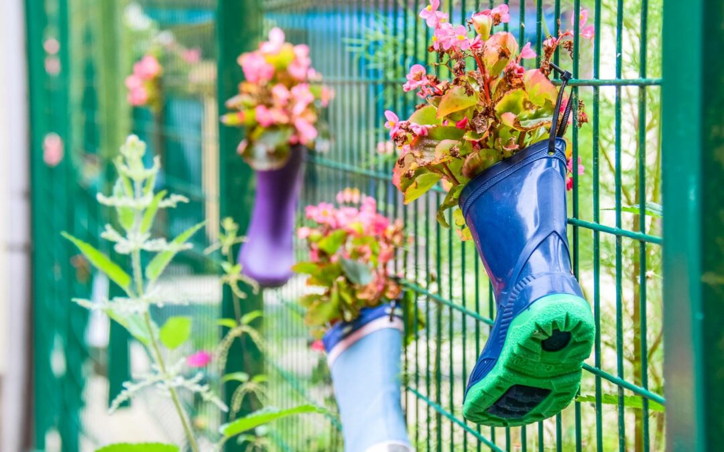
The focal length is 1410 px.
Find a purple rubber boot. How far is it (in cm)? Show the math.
Pixel: (273, 223)
Edge pixels: (261, 286), (291, 146)
Span in the image = sqrt((291 - 261)^2 + (286 - 146)^2) = 143 px
Actual span ≈ 18.1 cm
Depth = focal length * actual span / span in the image = 1410 * 18.1 / 143 = 178.5 cm
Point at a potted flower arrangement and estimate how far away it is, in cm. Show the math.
Pixel: (276, 147)
Edge pixels: (267, 284), (280, 30)
Span in the image = sqrt((280 - 267)^2 + (284 - 30)^2) = 254 px
Actual span ≈ 32.3 cm
Depth = focal length * actual span / span in the image = 1410 * 32.3 / 254 = 179.3 cm
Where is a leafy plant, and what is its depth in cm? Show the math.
Pixel: (347, 260)
Edge pixels: (320, 335), (362, 196)
Span in the image = sqrt((362 - 320)^2 + (335 - 196)^2) = 145 px
Actual span ≈ 15.6 cm
Depth = focal length * actual span / span in the image = 1410 * 15.6 / 145 = 151.7 cm
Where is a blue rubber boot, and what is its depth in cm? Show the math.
Pixel: (527, 290)
Edge pixels: (525, 149), (529, 422)
Span in the image = sqrt((529 - 525)^2 + (422 - 149)^2) = 273 px
Actual span ≈ 20.5 cm
Depth = focal length * actual span / span in the image = 1410 * 20.5 / 273 = 105.9 cm
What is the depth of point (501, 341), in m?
1.051
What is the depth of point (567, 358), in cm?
102.9
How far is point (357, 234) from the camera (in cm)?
152.5
